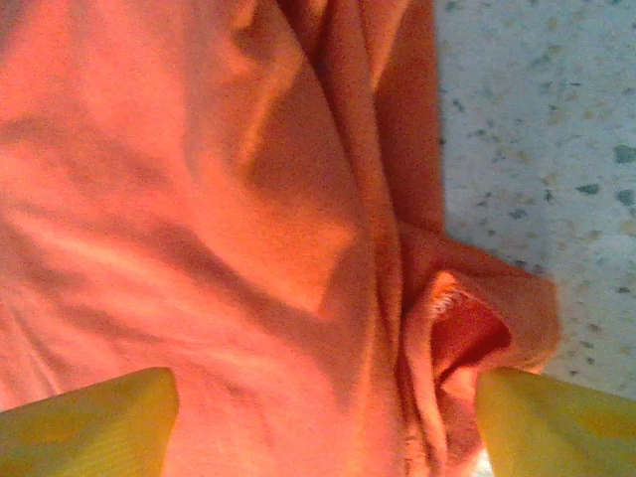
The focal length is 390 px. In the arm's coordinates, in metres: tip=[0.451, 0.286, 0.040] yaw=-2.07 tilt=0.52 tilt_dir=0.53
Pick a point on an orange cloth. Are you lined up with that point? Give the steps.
Orange cloth: pixel (169, 159)
Where the gripper would land: (328, 382)
Gap right in the image ≈ -0.046 m
Gap up in the image ≈ 0.053 m
Image right, in the arm's axes = (cos(yaw), sin(yaw)) = (cos(-2.07), sin(-2.07)) = (-0.479, -0.878)
Image up, in the arm's axes = (-sin(yaw), cos(yaw)) = (0.878, -0.479)
Move = gap right × image right + gap up × image up = -0.046 × (-0.479, -0.878) + 0.053 × (0.878, -0.479) = (0.069, 0.015) m
Goal = tip + move = (0.451, 0.286) + (0.069, 0.015) = (0.520, 0.301) m
Length of the move = √(0.069² + 0.015²) = 0.071 m
Lined up (within 0.02 m)? 0.071 ≥ 0.02, so no
